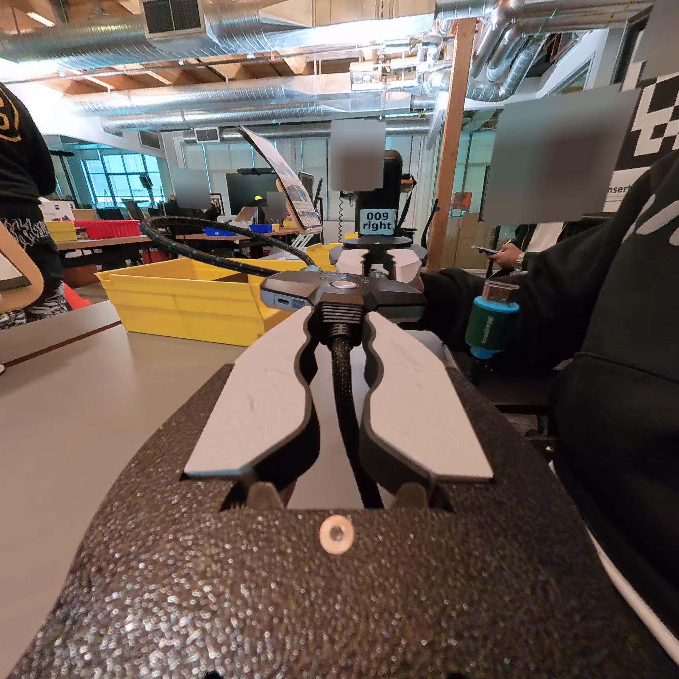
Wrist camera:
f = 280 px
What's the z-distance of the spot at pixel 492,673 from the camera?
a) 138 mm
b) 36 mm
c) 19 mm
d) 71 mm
b) 36 mm
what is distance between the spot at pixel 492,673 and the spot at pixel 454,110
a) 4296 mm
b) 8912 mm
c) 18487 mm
a) 4296 mm
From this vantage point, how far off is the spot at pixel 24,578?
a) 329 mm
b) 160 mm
b) 160 mm
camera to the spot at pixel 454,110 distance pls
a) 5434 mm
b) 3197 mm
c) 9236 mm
b) 3197 mm
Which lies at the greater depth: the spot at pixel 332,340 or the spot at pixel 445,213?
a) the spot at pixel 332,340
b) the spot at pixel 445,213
b) the spot at pixel 445,213
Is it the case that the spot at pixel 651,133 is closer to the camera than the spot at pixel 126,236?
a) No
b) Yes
b) Yes
